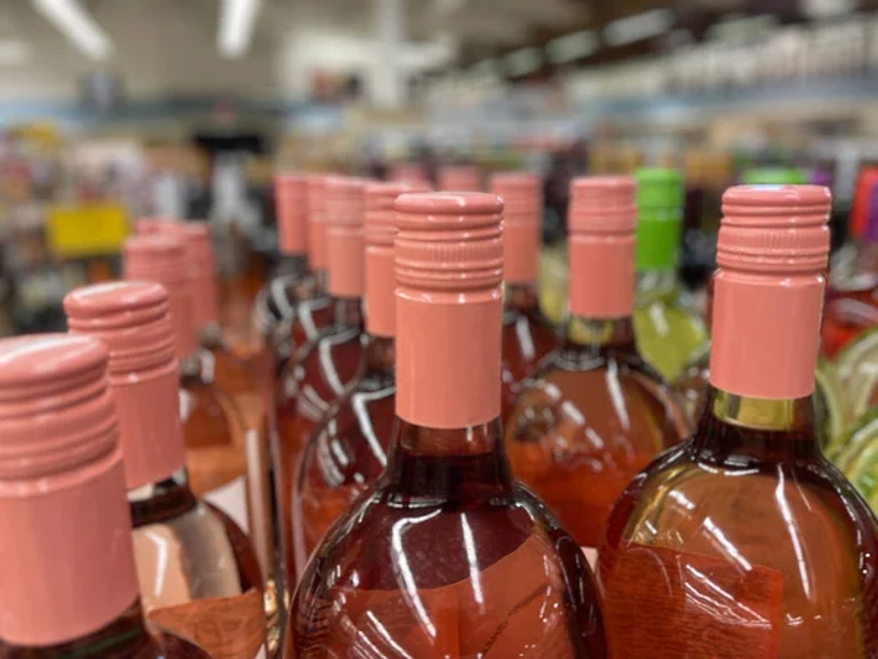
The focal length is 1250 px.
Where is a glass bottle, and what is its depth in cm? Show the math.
Position in the image: (447, 483)
Edges: (447, 655), (451, 194)
Span in pixels = √((451 - 447)² + (655 - 194)²) = 461 px
Actual span ≈ 12.7 cm
Depth = focal length · actual span / span in pixels = 1250 · 12.7 / 461 = 34.4 cm
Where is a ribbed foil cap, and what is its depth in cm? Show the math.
Position in the image: (448, 309)
Edges: (442, 453), (451, 192)
Span in pixels = √((451 - 442)² + (453 - 192)²) = 261 px
Actual span ≈ 6.8 cm
Depth = focal length · actual span / span in pixels = 1250 · 6.8 / 261 = 32.6 cm
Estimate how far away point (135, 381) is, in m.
0.351
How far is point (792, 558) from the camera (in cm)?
36.3
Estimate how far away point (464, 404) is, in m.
0.331
